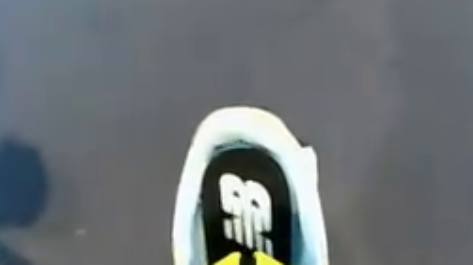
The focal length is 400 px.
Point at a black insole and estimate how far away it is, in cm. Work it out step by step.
Location: (245, 188)
Edges: (202, 206), (293, 206)
Apparent size = 293 - 202 = 91 px
True size: about 5.7 cm
Distance from the camera = focal length * true size / apparent size = 400 * 5.7 / 91 = 25.1 cm
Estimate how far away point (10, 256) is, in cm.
31.6
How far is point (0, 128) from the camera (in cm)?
37.1
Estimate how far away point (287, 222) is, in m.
0.239
